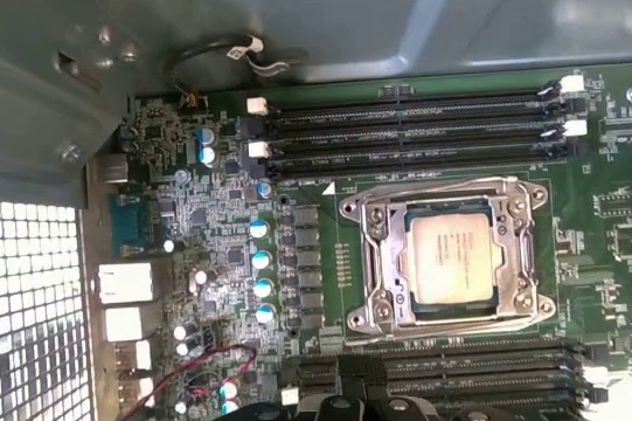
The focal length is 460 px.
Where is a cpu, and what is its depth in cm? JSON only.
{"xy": [451, 254], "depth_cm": 21.9}
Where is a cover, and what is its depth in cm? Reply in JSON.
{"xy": [374, 254], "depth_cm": 22.4}
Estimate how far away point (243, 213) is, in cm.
22.7
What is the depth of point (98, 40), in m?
0.156
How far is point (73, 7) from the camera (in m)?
0.137
